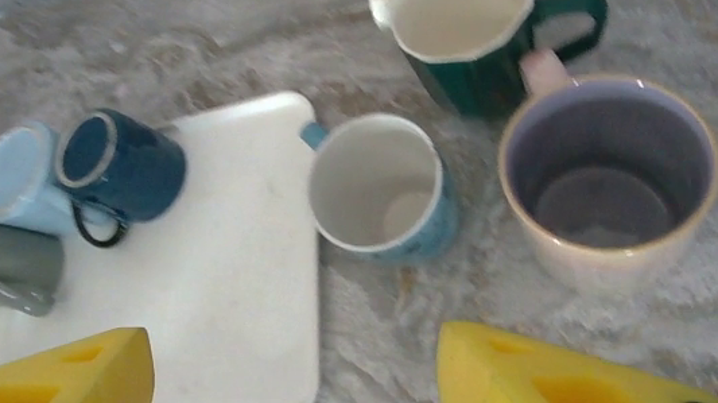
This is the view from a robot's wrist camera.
Measured only along the gripper's pointing direction, how far away from the fingertips is the handle at pixel (588,2) (mm)? No need to be exact. -> 222 millimetres
Compute the depth of the tray at pixel (216,276) in camera coordinates. I need it in mm. No need to be exact. -> 444 millimetres
What left-right and up-down translation of the end effector aligns it with the handle at pixel (588,2), leaving depth alone (mm)? No need to be exact. -> 163 millimetres to the right and 24 millimetres up
I need to center on the tray at pixel (216,276). Shift left or right? -> left
